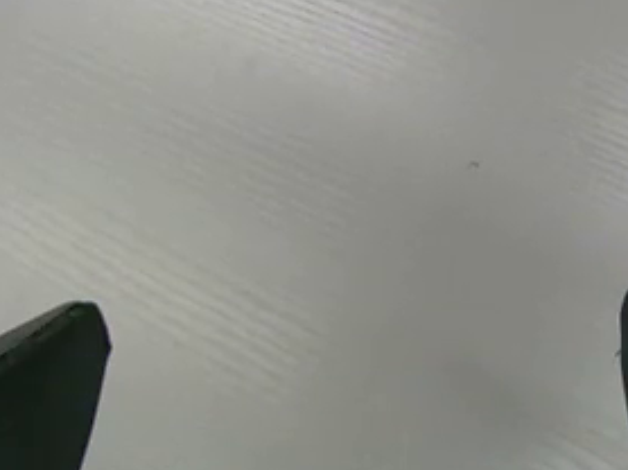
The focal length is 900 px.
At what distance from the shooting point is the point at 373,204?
31.8 centimetres

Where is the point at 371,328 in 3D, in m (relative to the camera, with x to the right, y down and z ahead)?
(0.021, 0.033, 0.321)

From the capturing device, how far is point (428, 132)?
1.021ft

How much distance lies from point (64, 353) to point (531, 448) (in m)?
0.214

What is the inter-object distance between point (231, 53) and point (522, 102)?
4.24 inches

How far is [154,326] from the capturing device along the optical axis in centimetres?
34.4

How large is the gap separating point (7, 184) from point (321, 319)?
136mm

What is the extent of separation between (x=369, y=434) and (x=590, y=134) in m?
0.132

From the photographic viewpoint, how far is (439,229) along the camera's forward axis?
1.024 feet

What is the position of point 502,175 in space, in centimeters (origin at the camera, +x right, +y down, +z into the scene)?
(6.6, -2.1, 30.5)

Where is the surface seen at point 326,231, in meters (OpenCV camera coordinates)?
(0.005, -0.001, 0.324)

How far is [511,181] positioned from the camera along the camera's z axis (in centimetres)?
30.4

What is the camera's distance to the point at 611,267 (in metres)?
0.296

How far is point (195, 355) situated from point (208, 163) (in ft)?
0.235

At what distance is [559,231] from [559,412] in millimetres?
62

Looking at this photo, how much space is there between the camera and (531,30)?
0.981 feet

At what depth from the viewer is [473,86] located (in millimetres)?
306

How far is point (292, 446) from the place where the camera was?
33.2 cm
